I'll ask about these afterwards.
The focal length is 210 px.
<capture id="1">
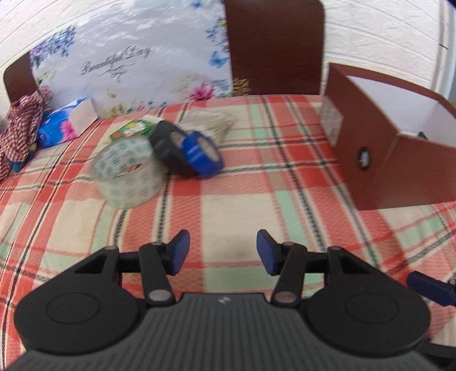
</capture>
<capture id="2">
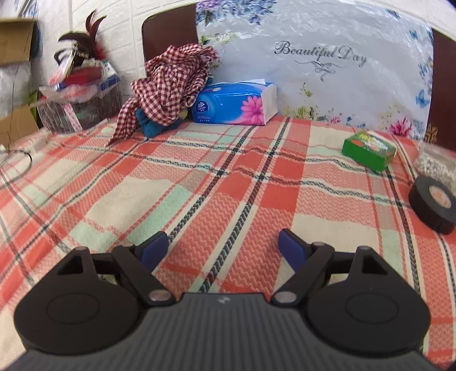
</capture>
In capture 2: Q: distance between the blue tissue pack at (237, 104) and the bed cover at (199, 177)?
A string stretched from the blue tissue pack at (237, 104) to the bed cover at (199, 177) would measure 16.0cm.
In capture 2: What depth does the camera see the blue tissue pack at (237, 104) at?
The camera depth at the blue tissue pack at (237, 104) is 31.9cm.
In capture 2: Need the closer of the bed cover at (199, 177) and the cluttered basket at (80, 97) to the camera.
Between the bed cover at (199, 177) and the cluttered basket at (80, 97), the one that comes first in depth is the bed cover.
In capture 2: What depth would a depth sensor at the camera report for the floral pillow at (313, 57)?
From the lens, the floral pillow at (313, 57) is about 30.2cm away.
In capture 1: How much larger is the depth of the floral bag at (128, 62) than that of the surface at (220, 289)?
Along the optical axis, the floral bag at (128, 62) is offset behind the surface at (220, 289) by 19.8cm.
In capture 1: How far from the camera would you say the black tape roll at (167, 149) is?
The camera's distance to the black tape roll at (167, 149) comes out to 21.7cm.
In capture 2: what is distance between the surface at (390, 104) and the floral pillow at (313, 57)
The surface at (390, 104) and the floral pillow at (313, 57) are 17.0cm apart.
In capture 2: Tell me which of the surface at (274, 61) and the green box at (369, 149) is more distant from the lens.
Of the two, the surface at (274, 61) and the green box at (369, 149), the farther is the surface at (274, 61).
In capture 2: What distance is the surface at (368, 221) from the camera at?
The surface at (368, 221) lies at roughly 14.9cm from the camera.
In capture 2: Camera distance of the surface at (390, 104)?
Relative to the camera, the surface at (390, 104) sits at a depth of 28.0cm.
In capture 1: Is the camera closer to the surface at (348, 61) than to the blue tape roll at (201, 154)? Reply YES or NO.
NO
